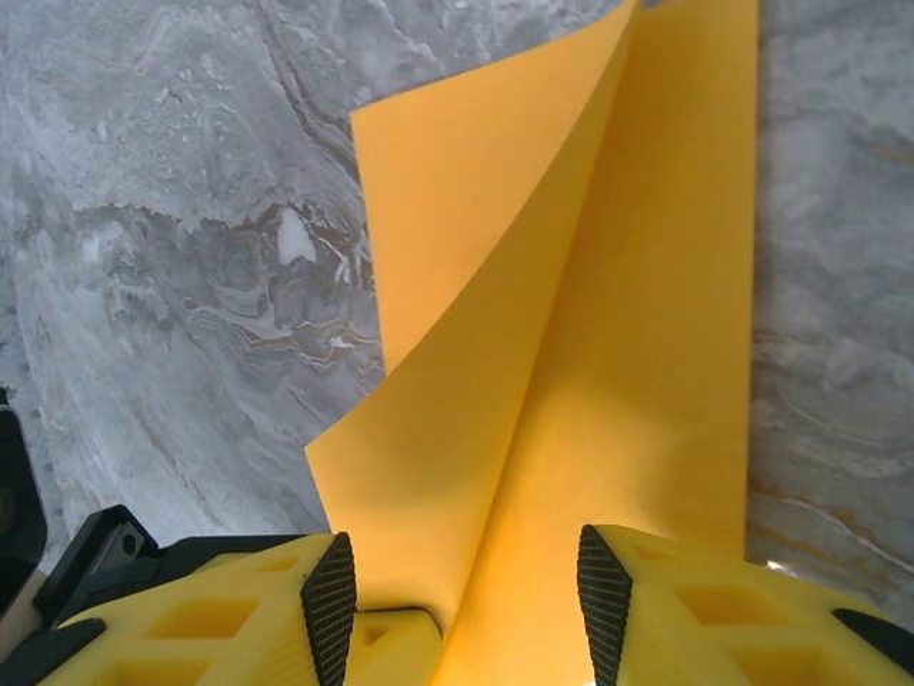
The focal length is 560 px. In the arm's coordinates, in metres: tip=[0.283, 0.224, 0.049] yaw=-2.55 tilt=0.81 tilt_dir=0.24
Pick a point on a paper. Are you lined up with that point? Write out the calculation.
Paper: at (573, 329)
Going straight down, the gripper lands at: (576, 488)
Gap right in the picture ≈ -0.001 m
Gap up in the picture ≈ 0.034 m
Picture right, in the arm's axes = (cos(yaw), sin(yaw)) = (cos(-2.55), sin(-2.55)) = (-0.830, -0.558)
Picture up, in the arm's axes = (-sin(yaw), cos(yaw)) = (0.558, -0.830)
Move = gap right × picture right + gap up × picture up = -0.001 × (-0.830, -0.558) + 0.034 × (0.558, -0.830) = (0.020, -0.028) m
Target = tip + move = (0.283, 0.224) + (0.020, -0.028) = (0.303, 0.196) m
Length of the move = √(0.020² + (-0.028)²) = 0.034 m
Lined up (within 0.02 m)? 0.034 ≥ 0.02, so no
